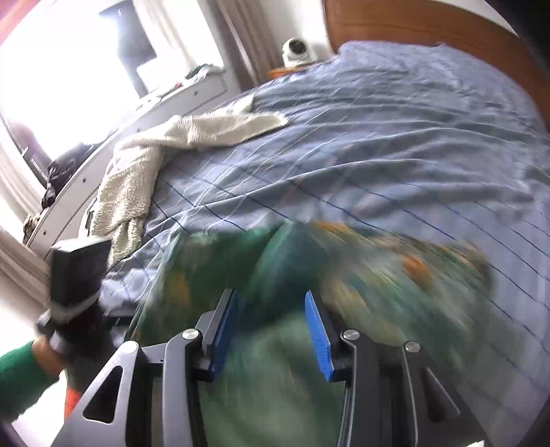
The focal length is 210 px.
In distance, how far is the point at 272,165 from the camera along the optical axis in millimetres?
337

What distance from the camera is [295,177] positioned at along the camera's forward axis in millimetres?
302

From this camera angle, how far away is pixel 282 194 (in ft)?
0.97

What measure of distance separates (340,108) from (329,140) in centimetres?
17.8

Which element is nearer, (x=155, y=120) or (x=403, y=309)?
(x=403, y=309)

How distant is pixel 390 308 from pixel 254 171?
28.2 centimetres

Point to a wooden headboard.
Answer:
(429, 24)

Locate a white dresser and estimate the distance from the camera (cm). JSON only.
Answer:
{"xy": [140, 115], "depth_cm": 125.8}

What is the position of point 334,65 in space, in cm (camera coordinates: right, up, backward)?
(32.6, 89.2, -78.2)

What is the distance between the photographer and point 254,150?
0.38 m

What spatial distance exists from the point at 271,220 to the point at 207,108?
6.048 ft

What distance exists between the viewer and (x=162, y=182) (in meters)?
0.43

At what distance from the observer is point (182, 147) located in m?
0.44

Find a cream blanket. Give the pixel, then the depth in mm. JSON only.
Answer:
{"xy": [144, 161], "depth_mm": 412}

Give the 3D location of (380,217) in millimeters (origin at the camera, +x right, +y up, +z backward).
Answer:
(140, 27, -247)

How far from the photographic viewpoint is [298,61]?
1.30 metres

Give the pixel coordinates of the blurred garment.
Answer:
[378,268]

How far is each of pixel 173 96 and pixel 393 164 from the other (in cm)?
181.5

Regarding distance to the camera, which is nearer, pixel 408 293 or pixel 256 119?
pixel 408 293

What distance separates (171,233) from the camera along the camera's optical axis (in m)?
0.31

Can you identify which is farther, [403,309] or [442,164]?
[442,164]
